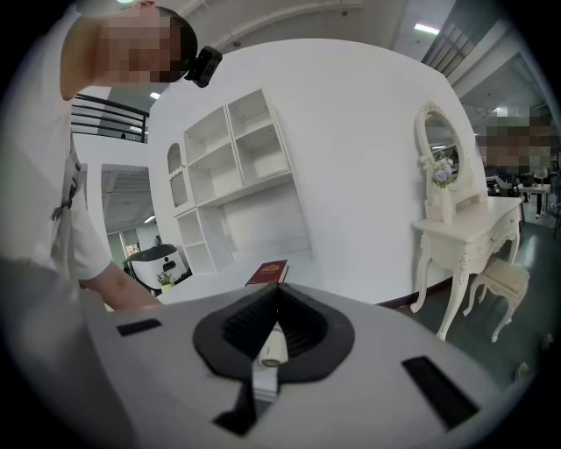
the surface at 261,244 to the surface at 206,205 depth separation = 16.4 centimetres
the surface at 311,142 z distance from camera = 85.0 centimetres
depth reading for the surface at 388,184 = 74.7 centimetres
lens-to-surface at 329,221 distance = 90.3 centimetres
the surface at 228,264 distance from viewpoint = 101.4 centimetres
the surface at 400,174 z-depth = 71.1 centimetres
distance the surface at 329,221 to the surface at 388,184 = 50.1 centimetres
